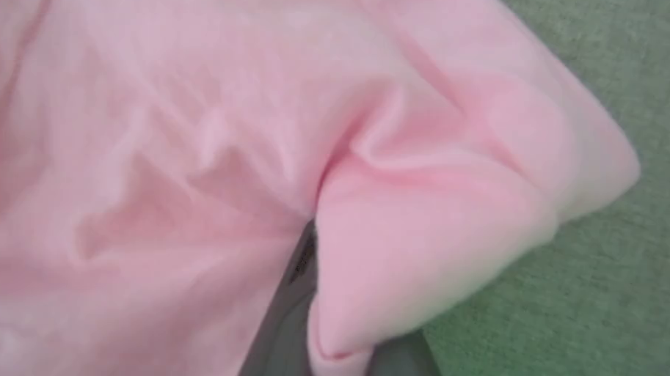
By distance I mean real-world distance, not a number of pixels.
> Between the spot at <108, 75> and the spot at <84, 81>, how far is it?
Somewhere around 0.4 in.
> depth from camera for the spot at <108, 54>
Looks like 4.7 in.
> Give me the range from the camera to the spot at <647, 32>.
It's about 3.5 in away.
> Estimate how far from the lens the spot at <639, 28> is.
Around 3.6 in.
> Give me the depth of the spot at <108, 75>.
About 4.6 in from the camera.
> What's the distance to the spot at <89, 69> from the camera position?
I'd say 4.7 in.
> Find out if the spot at <664, 34> is farther than 2 in from the camera
Yes
> From the camera, how far is the spot at <84, 81>?
It's about 4.7 in away.
